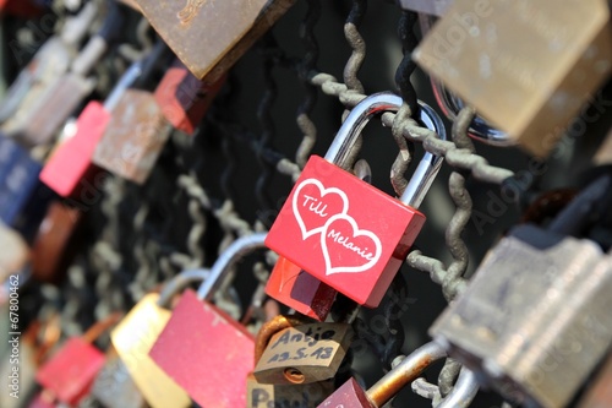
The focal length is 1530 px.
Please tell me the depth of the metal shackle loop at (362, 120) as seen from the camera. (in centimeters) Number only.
50.4
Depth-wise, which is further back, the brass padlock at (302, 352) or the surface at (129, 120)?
surface at (129, 120)
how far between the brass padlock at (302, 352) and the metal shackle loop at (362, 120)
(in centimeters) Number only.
7.8
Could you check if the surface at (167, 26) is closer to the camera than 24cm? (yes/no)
No.
